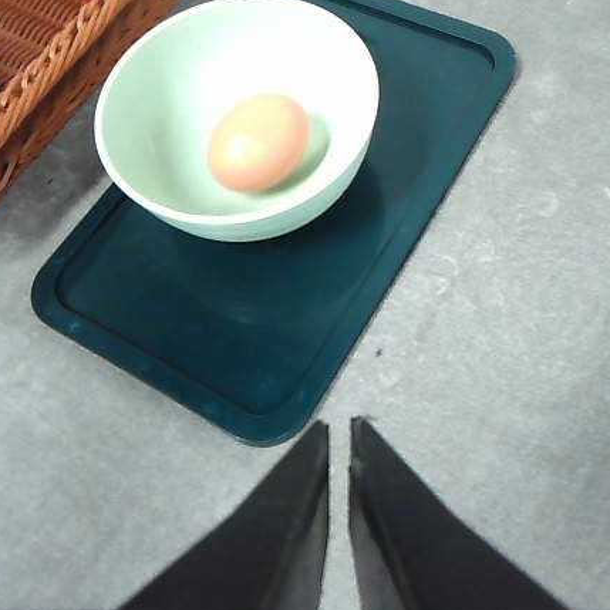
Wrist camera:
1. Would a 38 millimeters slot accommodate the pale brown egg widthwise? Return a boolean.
false
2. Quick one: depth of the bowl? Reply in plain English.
Roughly 329 millimeters from the viewpoint.
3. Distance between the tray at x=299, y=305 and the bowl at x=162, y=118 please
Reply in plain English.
Best guess: 119 millimeters.
